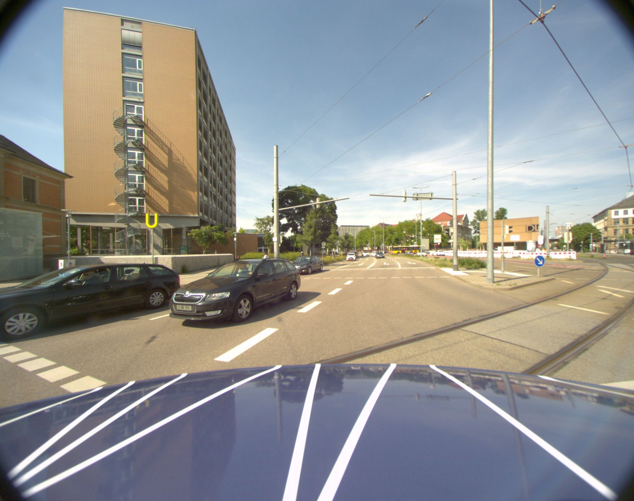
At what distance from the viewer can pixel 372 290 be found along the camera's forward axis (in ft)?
35.0

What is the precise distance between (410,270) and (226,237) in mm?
29366

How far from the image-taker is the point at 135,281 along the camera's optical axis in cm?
702

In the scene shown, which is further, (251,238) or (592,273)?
(251,238)

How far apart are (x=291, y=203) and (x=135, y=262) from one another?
47224 mm

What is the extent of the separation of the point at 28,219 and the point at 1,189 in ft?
38.1

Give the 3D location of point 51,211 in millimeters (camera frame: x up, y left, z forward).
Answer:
(4562, 29477, 24656)

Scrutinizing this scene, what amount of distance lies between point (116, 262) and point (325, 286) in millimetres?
15090

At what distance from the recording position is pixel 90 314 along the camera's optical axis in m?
5.36

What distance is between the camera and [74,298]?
512cm

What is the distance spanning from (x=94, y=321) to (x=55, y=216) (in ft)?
104

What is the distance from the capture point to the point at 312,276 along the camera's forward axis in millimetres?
16681

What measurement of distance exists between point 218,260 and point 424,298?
2211 centimetres

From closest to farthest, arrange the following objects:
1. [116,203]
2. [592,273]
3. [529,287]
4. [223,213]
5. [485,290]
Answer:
1. [485,290]
2. [529,287]
3. [592,273]
4. [116,203]
5. [223,213]

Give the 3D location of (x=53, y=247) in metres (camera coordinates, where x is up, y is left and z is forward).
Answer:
(0.58, 29.51, 24.78)

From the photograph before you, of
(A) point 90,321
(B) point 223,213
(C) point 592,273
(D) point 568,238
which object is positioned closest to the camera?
(A) point 90,321

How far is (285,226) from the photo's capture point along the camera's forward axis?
62297 mm

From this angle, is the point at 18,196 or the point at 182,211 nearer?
the point at 18,196

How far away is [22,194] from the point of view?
71.6 ft

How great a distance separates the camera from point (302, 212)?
6244cm

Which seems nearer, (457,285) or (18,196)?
(457,285)

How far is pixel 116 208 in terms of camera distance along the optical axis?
34.3 metres

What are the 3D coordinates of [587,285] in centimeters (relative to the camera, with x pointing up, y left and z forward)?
(-162, -1327, 1097)
